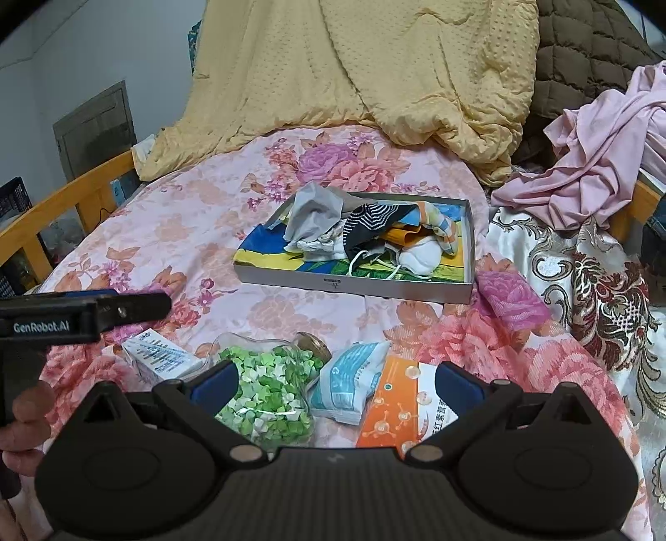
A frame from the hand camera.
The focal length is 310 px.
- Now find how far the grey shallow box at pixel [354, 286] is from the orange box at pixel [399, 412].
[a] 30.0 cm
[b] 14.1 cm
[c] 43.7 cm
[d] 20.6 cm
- [d]
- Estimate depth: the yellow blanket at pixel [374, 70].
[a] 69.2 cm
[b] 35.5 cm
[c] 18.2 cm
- [a]
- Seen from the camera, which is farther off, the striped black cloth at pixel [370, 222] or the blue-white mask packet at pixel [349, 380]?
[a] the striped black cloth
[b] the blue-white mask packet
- [a]
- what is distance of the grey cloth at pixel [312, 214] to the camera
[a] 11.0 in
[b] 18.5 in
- [b]
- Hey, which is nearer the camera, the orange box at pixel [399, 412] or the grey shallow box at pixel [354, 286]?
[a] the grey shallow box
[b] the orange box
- [b]
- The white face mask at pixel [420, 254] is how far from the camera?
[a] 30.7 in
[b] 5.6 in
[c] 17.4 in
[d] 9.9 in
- [c]
